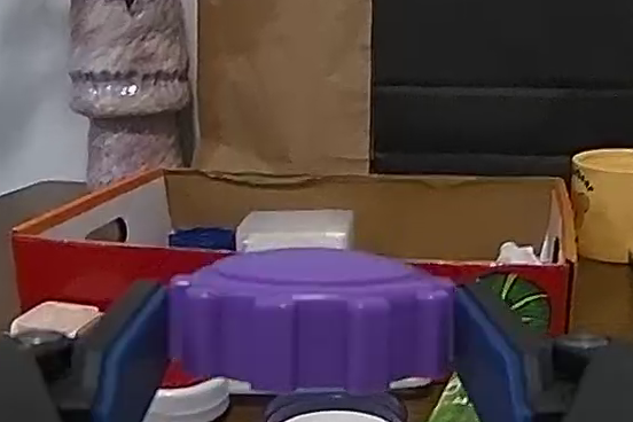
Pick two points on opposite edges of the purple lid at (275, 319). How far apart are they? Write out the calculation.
Physical size ~ 4.4 cm
Opposite edges: (167, 321), (454, 318)
Apparent size = sqrt((454 - 167)**2 + (321 - 318)**2) = 287 px
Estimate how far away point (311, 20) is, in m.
0.869
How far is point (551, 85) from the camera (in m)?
0.760
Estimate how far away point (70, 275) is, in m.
0.481
